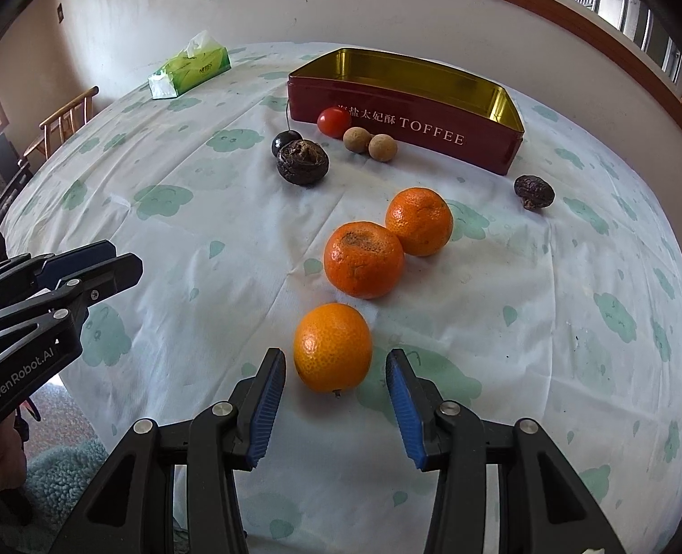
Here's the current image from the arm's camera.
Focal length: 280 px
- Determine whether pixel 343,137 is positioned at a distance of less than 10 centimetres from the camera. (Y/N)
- N
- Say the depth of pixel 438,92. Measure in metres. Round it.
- approx. 0.31 metres
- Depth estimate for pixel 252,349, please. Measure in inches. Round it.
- approx. 5 inches
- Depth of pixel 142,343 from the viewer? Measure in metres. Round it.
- approx. 0.13 metres
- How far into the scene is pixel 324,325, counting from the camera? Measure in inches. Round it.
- approx. 4 inches
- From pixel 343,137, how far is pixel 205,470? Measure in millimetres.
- approx. 238 millimetres
